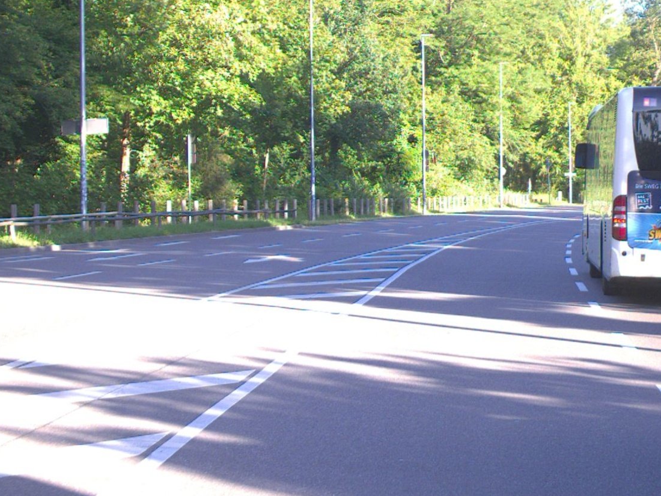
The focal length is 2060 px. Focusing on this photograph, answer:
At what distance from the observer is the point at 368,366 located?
58.6 ft

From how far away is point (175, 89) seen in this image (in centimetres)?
7009

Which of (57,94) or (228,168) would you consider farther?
(228,168)

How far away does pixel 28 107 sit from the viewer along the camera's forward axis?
57976 mm

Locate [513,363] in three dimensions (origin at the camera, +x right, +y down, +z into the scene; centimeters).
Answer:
(165, 103, 1853)

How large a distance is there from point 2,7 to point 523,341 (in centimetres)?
4016

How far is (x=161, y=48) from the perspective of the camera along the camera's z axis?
6614cm

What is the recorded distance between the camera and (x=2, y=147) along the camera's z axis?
6365 cm

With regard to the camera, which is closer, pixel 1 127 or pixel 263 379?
pixel 263 379

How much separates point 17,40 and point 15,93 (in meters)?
1.87

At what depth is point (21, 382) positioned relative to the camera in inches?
629

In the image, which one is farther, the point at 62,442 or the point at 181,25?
the point at 181,25

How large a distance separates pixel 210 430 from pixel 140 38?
5509 centimetres

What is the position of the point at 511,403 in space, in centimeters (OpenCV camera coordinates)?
(133, 114, 1512)

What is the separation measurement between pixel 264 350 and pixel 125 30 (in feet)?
159

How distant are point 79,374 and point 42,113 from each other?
4377 cm

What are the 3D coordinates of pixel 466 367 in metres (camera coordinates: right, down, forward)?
(1.19, 1.03, 17.95)

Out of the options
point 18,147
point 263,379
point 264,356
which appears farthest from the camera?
point 18,147

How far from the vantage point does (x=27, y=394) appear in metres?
15.0

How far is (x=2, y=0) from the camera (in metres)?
58.6

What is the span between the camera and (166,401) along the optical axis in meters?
14.7

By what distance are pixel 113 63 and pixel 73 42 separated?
8.15 ft

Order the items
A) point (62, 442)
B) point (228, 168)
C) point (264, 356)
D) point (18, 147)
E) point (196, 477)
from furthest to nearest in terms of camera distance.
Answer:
1. point (228, 168)
2. point (18, 147)
3. point (264, 356)
4. point (62, 442)
5. point (196, 477)
